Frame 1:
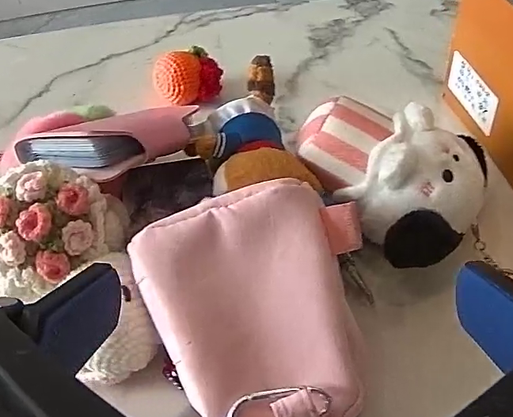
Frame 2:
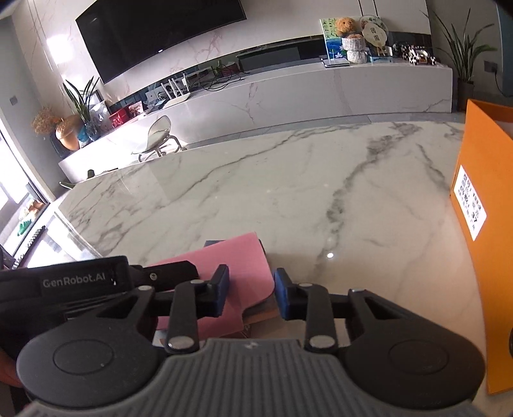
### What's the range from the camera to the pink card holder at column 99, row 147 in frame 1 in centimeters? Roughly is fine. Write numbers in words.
Thirty centimetres.

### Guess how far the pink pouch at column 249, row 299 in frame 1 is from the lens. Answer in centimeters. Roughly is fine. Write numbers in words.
Twenty-six centimetres.

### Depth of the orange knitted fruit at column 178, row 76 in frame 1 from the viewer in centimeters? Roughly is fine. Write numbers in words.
Forty-five centimetres.

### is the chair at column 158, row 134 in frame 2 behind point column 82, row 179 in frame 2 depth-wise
No.

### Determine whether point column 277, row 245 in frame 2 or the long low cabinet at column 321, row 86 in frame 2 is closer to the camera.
Point column 277, row 245 in frame 2.

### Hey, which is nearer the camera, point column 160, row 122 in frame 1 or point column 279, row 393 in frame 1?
Point column 279, row 393 in frame 1.

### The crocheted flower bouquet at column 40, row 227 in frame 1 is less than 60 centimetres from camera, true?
Yes.

